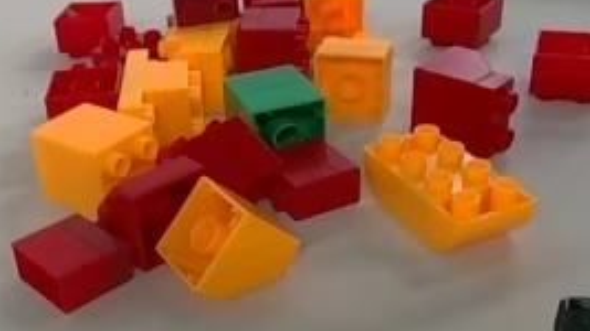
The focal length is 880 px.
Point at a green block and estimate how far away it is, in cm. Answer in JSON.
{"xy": [277, 100], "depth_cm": 32.6}
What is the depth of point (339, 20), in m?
0.443
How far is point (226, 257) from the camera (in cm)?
26.9
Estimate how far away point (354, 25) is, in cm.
44.6
